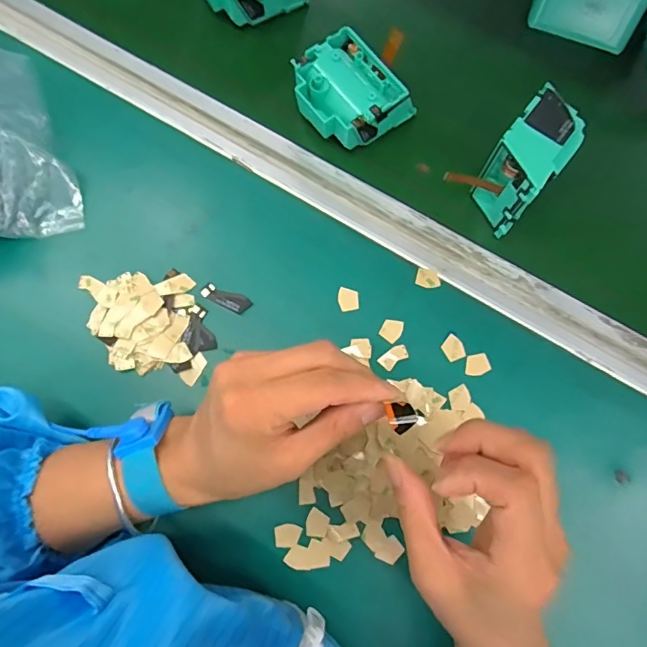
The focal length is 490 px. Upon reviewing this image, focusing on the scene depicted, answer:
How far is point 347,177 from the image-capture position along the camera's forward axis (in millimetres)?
380

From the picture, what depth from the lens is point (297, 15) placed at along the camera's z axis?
0.427 metres

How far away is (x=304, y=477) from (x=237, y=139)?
0.260 m

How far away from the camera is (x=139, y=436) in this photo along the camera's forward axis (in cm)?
26.7

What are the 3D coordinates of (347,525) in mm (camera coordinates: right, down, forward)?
(16, 132, 322)

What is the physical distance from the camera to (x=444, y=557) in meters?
0.229

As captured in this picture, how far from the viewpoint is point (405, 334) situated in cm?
35.0

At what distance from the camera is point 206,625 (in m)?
0.191

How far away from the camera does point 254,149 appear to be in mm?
386

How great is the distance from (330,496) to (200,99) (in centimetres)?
31.8

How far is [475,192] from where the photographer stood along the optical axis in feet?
1.233

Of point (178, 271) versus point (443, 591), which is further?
point (178, 271)

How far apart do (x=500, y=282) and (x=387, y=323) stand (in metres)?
0.089

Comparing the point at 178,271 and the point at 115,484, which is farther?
the point at 178,271

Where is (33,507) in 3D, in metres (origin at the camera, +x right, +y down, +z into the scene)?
(-0.158, 0.100, 0.268)

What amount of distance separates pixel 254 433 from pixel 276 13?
0.363 meters

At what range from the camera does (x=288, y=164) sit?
383 mm

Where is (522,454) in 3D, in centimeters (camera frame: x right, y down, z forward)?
(8.7, 5.7, 21.4)

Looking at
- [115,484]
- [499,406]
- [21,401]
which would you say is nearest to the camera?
[115,484]

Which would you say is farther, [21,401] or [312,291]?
[312,291]

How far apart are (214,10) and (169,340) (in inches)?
10.99

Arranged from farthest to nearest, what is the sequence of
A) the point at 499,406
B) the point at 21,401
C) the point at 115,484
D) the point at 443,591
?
the point at 499,406, the point at 21,401, the point at 115,484, the point at 443,591
